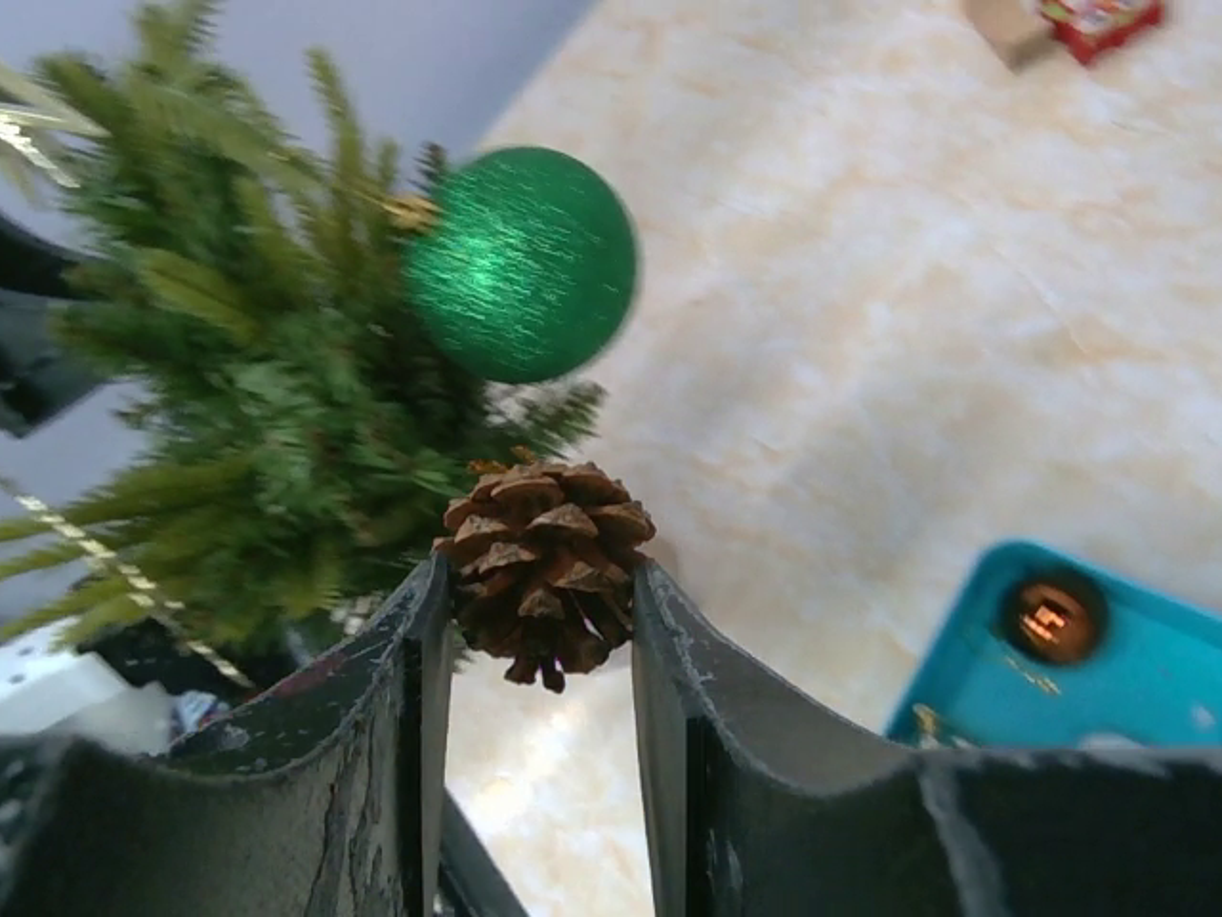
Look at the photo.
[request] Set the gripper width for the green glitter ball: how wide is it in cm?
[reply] 7.1 cm
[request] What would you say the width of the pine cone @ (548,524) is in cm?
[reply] 3.7 cm
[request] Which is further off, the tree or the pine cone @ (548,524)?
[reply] The tree
